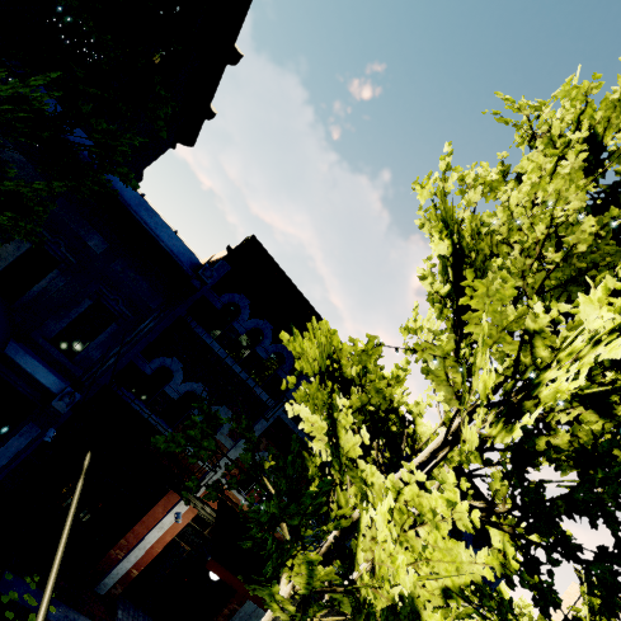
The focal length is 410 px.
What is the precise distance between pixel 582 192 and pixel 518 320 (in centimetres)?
305

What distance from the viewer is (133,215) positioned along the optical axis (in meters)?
8.47

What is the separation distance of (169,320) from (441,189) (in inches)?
282

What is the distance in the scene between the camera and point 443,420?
8764 millimetres

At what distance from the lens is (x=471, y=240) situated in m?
7.80

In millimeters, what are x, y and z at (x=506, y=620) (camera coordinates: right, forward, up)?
(4504, 9011, -7183)

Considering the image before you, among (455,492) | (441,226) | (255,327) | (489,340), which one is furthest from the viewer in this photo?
(255,327)

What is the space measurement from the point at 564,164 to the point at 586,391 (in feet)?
15.0

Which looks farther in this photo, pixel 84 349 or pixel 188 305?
pixel 188 305

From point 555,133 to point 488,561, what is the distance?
26.2 ft

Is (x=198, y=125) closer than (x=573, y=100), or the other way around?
(x=573, y=100)

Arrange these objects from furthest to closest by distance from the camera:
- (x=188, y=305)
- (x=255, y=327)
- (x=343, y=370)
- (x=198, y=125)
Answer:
(x=198, y=125), (x=255, y=327), (x=188, y=305), (x=343, y=370)

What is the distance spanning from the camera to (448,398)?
685 cm

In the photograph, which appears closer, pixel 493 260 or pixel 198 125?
pixel 493 260

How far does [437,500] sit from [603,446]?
2.01 metres

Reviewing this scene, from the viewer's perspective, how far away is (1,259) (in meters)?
8.20

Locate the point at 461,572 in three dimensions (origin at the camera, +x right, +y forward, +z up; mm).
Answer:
(1844, 4806, -3219)

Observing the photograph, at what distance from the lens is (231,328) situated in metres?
11.1

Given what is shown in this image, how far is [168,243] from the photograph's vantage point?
893 centimetres

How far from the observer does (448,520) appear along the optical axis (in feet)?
16.4

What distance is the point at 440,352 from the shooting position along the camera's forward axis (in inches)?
259

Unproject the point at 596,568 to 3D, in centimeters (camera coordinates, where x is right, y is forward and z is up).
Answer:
(329, 460, -299)

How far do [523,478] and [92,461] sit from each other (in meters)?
9.87
